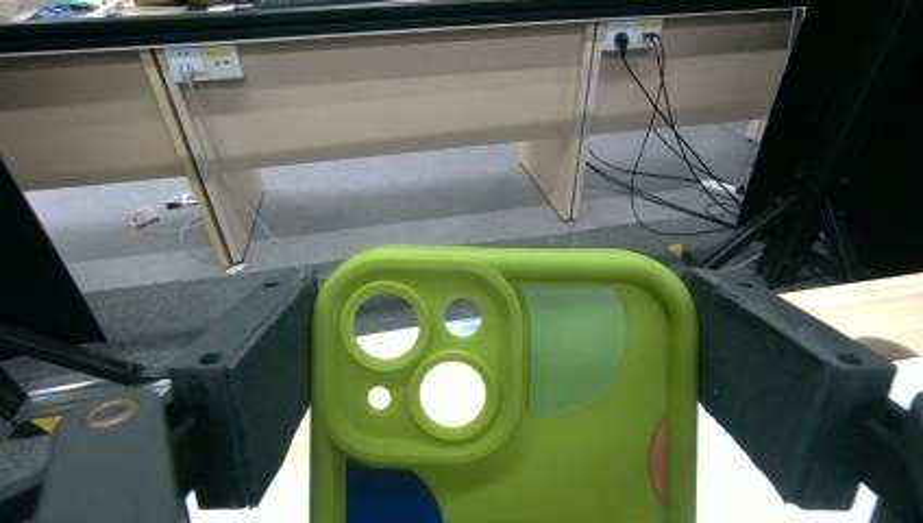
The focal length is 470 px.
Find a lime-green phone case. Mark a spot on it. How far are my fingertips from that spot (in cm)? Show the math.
Where the fingertips would meet: pixel (501, 293), depth ≈ 11.4 cm
Lime-green phone case: pixel (562, 445), depth ≈ 8.2 cm
Forward = object depth − fingertip depth = 8.2 − 11.4 = -3.2 cm
Right of the fingertips ≈ 0.8 cm
Down from the fingertips ≈ 2.4 cm
Total distance = √(forward² + right² + down²) = √((-3.2)² + 0.8² + 2.4²) = 4.1 cm
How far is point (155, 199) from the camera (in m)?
1.991
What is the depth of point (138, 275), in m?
1.560
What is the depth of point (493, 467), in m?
0.082
